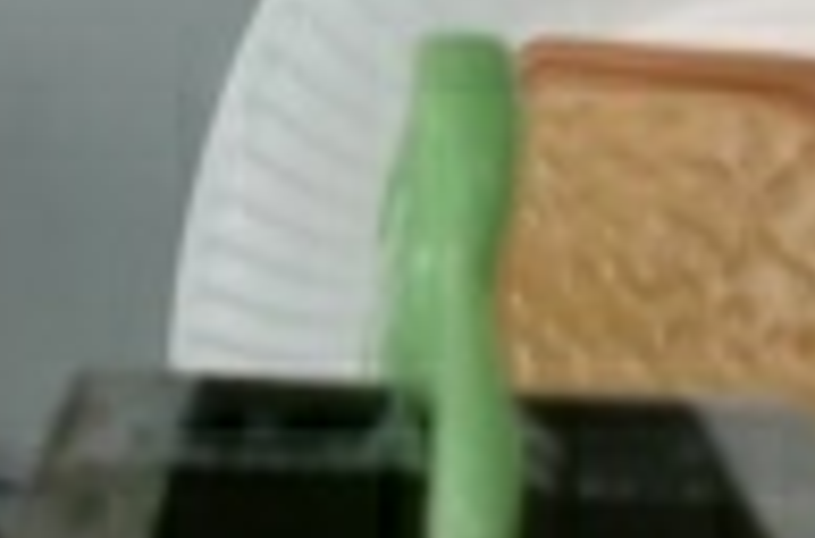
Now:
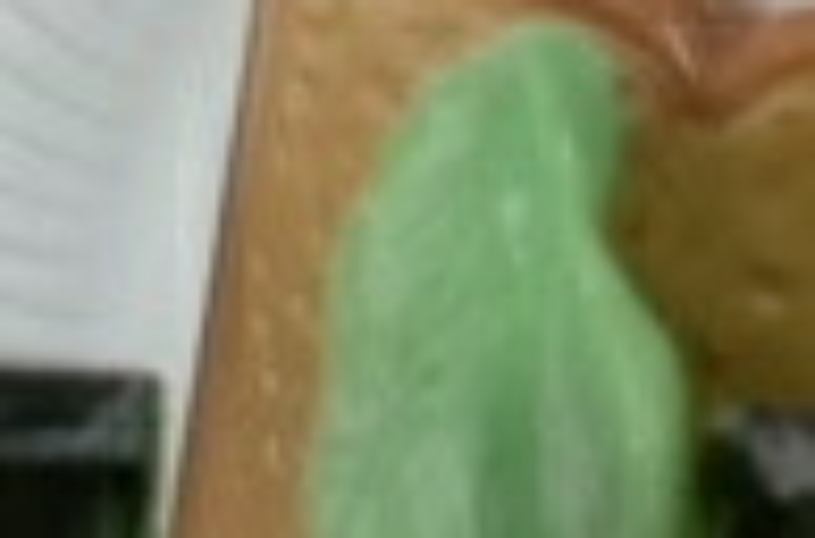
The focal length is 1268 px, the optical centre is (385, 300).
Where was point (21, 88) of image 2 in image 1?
[292, 190]
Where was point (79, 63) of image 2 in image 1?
[341, 166]
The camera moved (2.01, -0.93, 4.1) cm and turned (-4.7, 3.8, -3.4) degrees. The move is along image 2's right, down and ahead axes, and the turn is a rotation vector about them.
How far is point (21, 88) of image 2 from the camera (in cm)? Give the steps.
Match in image 1: (292, 190)
Lens distortion: small
With the camera's turn undone = (292, 190) rotated by (4.7, -3.8, 3.4) degrees = (215, 75)
Parallax in x = 215 − 21 = 194 px
Pixels from centre = 215 − 385 = -170 px
Depth = (focal length × move right − pixels from centre × move ahead) / parallax = (1268 × 2.01 − (-170) × 4.1) / 194 = (2548.68 − (-697)) / 194 = 3245.68 / 194 = 16.7 cm
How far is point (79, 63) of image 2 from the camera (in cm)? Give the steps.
Match in image 1: (341, 166)
Lens distortion: small
With the camera's turn undone = (341, 166) rotated by (4.7, -3.8, 3.4) degrees = (267, 54)
Parallax in x = 267 − 79 = 188 px
Pixels from centre = 267 − 385 = -118 px
Depth = (focal length × move right − pixels from centre × move ahead) / parallax = (1268 × 2.01 − (-118) × 4.1) / 188 = (2548.68 − (-483.8)) / 188 = 3032.48 / 188 = 16.1 cm
